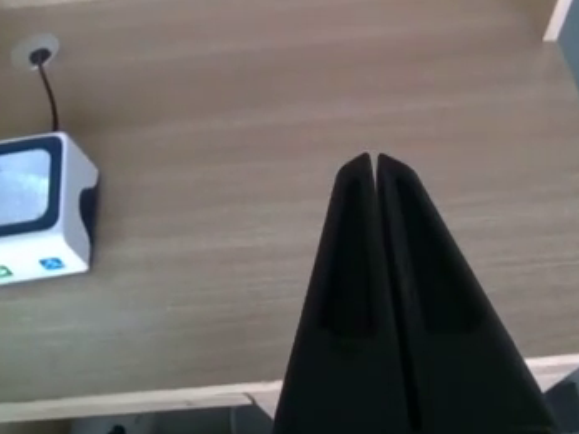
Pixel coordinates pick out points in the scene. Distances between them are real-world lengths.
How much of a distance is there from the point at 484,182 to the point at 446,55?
158 millimetres

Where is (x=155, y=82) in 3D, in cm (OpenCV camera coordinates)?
(-14.2, -14.4, 57.8)

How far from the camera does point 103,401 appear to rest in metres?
0.416

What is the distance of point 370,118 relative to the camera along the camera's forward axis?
1.690 ft

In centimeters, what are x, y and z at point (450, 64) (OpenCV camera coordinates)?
(16.3, -15.6, 53.7)

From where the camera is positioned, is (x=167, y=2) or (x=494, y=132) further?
(x=167, y=2)

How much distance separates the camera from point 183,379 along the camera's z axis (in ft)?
1.352

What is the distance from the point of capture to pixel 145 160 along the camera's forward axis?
1.729 feet

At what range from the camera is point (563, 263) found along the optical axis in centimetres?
41.7

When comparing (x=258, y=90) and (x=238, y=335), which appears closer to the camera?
(x=238, y=335)

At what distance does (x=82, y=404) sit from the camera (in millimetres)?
418

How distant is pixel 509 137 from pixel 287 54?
246mm

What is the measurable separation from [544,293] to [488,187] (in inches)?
4.08

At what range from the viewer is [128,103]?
0.568m

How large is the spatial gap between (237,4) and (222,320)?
381 mm

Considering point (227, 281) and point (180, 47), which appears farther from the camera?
point (180, 47)

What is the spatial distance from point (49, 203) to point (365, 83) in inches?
12.20

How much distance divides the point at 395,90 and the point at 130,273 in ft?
0.987

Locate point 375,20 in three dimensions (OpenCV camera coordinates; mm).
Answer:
(94, -216, 581)

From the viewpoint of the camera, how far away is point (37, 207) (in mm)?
444

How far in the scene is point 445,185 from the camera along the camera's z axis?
0.467 m
